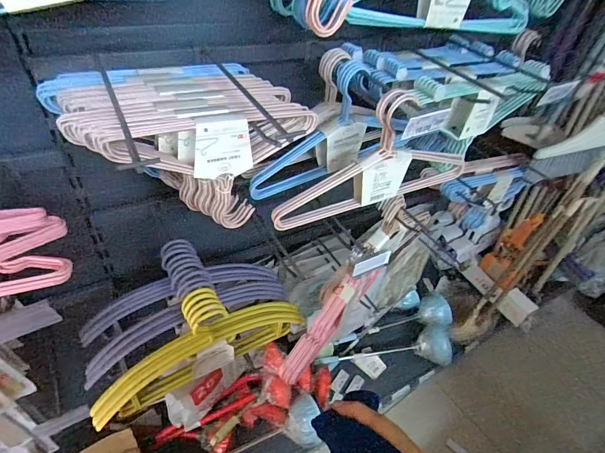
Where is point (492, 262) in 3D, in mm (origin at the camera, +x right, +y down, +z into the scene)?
(813, 154, 1545)

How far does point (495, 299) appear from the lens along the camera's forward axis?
1.466 m

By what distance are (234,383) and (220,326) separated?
616 mm

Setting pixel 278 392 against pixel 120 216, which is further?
pixel 278 392

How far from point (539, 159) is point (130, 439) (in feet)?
4.894

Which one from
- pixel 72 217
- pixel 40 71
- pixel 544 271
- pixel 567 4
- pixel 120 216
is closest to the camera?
pixel 40 71

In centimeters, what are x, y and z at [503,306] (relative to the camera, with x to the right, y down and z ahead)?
(80.9, 32.4, 145.0)

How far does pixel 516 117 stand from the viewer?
112.7cm

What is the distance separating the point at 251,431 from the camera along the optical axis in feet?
3.844

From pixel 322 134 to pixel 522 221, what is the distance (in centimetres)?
107.3

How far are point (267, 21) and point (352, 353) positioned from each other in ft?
4.028

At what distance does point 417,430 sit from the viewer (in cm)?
149.2

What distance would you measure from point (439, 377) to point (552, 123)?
40.05 inches

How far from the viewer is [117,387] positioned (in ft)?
1.951

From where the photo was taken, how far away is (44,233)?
0.436 meters

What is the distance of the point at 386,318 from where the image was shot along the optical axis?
1.676 m

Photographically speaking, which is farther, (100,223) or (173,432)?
(173,432)

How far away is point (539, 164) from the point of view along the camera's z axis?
1041mm

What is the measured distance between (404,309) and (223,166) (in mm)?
1308

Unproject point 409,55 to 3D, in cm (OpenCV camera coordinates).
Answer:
(23.8, -38.0, 80.0)

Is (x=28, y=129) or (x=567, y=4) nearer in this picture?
(x=28, y=129)

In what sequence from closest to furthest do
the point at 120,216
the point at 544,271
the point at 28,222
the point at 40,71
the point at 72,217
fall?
the point at 28,222, the point at 40,71, the point at 72,217, the point at 120,216, the point at 544,271

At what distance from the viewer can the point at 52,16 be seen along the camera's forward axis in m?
0.525
